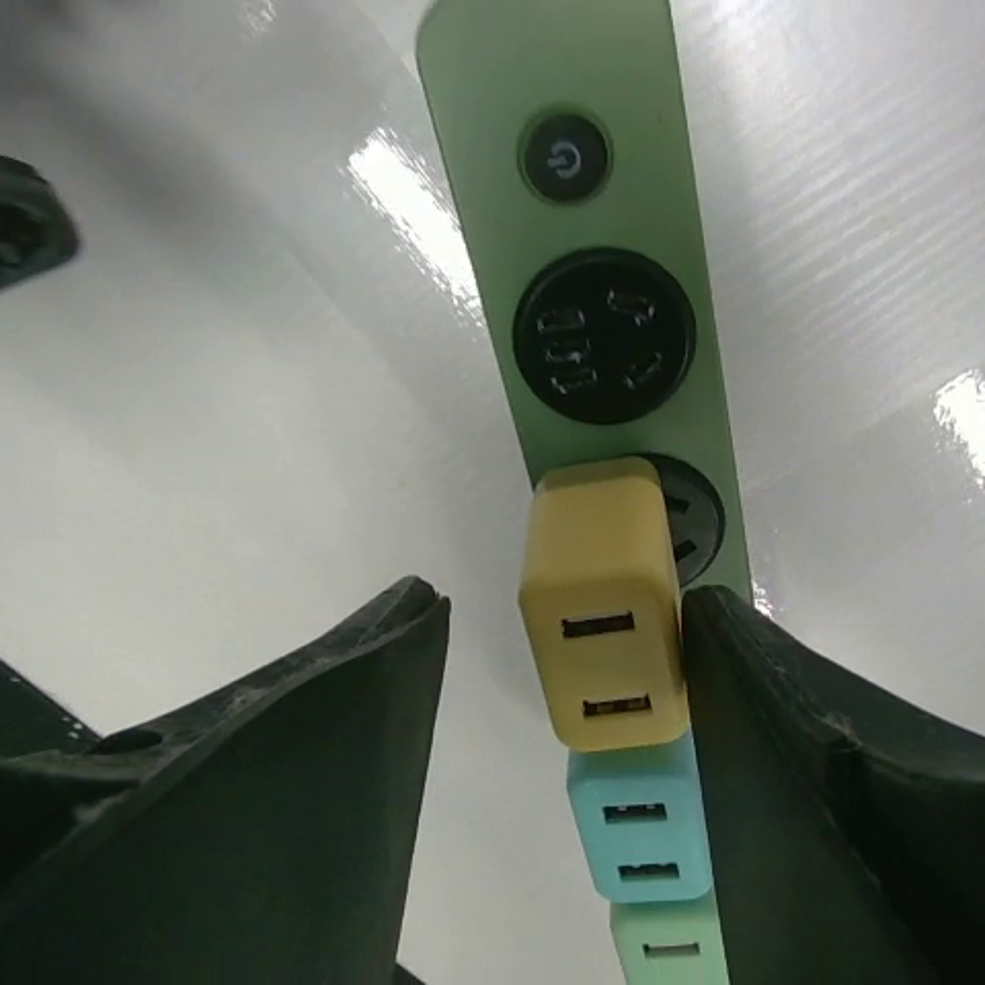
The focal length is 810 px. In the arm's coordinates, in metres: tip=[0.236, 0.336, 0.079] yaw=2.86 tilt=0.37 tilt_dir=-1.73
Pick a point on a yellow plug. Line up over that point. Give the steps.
Yellow plug: pixel (602, 585)
Spot straight below the gripper: (562, 587)
Error right in the picture ≈ 0.008 m
Error up in the picture ≈ 0.009 m
Picture right, in the arm's axes = (cos(yaw), sin(yaw)) = (cos(2.86), sin(2.86)) = (-0.961, 0.278)
Picture up, in the arm's axes = (-sin(yaw), cos(yaw)) = (-0.278, -0.961)
Move = error right · picture right + error up · picture up = 0.008 · (-0.961, 0.278) + 0.009 · (-0.278, -0.961) = (-0.010, -0.006) m
New position = tip + move = (0.236, 0.336) + (-0.010, -0.006) = (0.226, 0.330) m
Distance to move = √((-0.010)² + (-0.006)²) = 0.012 m
Lined up already (within 0.02 m)? 0.012 < 0.02, so yes
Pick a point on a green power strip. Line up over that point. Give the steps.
Green power strip: pixel (475, 83)
Spot straight below the gripper: (562, 587)
Error right in the picture ≈ -0.018 m
Error up in the picture ≈ 0.082 m
Picture right, in the arm's axes = (cos(yaw), sin(yaw)) = (cos(2.86), sin(2.86)) = (-0.961, 0.278)
Picture up, in the arm's axes = (-sin(yaw), cos(yaw)) = (-0.278, -0.961)
Move = error right · picture right + error up · picture up = -0.018 · (-0.961, 0.278) + 0.082 · (-0.278, -0.961) = (-0.005, -0.084) m
New position = tip + move = (0.236, 0.336) + (-0.005, -0.084) = (0.231, 0.252) m
Distance to move = √((-0.005)² + (-0.084)²) = 0.084 m
Lined up already (within 0.02 m)? 0.084 ≥ 0.02, so no
